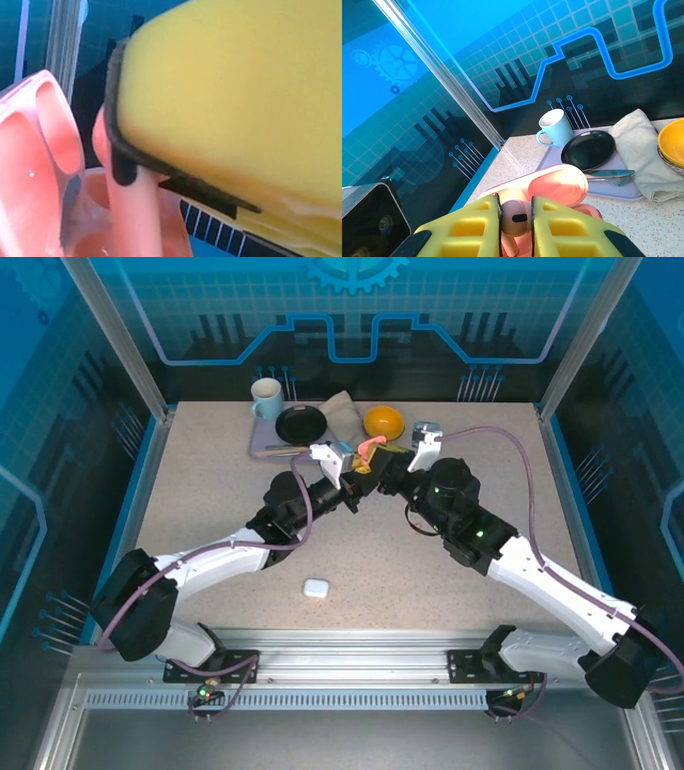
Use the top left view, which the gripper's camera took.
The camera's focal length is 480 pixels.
The camera sees pixel <12, 31> at a depth of 69 centimeters.
The camera sees pixel <129, 32> at a depth of 73 centimeters.
The camera sees pixel <175, 251> at a depth of 7 centimeters.
The camera sees pixel <37, 197> at a depth of 7 centimeters.
The camera sees pixel <117, 30> at a depth of 74 centimeters.
